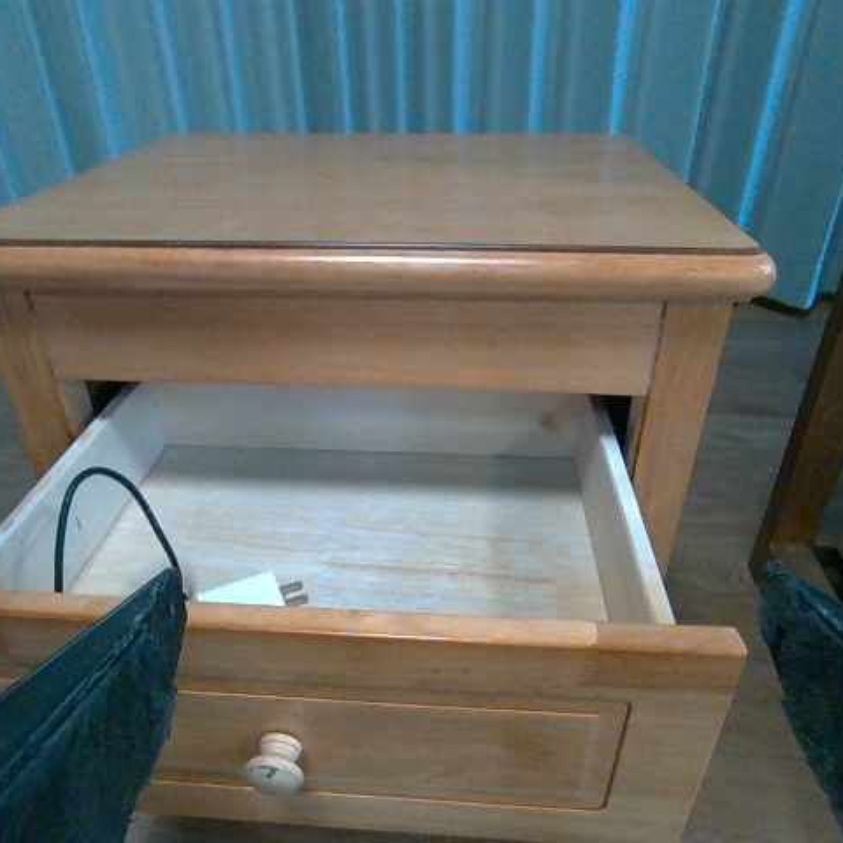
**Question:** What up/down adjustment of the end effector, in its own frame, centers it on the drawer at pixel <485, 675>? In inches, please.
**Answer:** down: 5.9

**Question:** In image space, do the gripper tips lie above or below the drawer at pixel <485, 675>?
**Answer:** above

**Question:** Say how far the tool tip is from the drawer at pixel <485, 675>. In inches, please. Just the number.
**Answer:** 7.5

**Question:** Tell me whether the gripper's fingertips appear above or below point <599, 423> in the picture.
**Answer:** below

